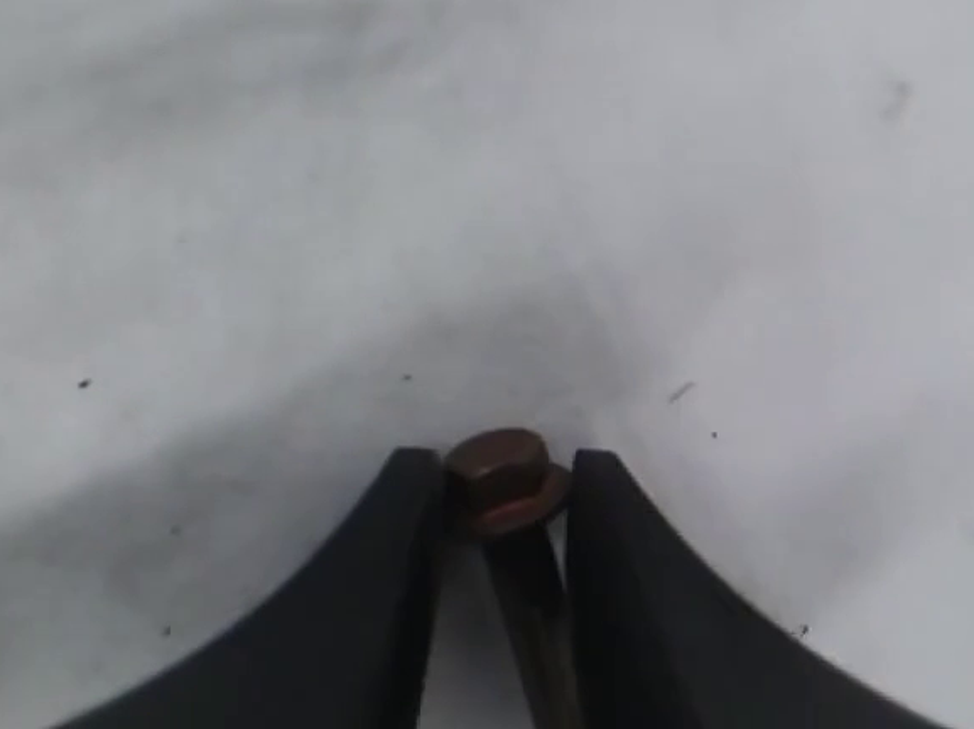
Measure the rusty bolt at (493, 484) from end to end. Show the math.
Actual size ≈ 1.6 cm
Edges: (450, 499), (555, 464)
Apparent size = sqrt((555 - 450)^2 + (499 - 464)^2) = 111 px
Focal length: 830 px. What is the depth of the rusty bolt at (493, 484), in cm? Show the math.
Distance = focal length * actual size / apparent size = 830 * 1.6 / 111 = 12.0 cm
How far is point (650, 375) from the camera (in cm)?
13.5
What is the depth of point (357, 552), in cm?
8.6
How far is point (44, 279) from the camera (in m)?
0.105
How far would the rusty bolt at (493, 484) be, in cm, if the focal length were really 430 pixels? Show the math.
Distance = focal length * actual size / apparent size = 430 * 1.6 / 111 = 6.2 cm
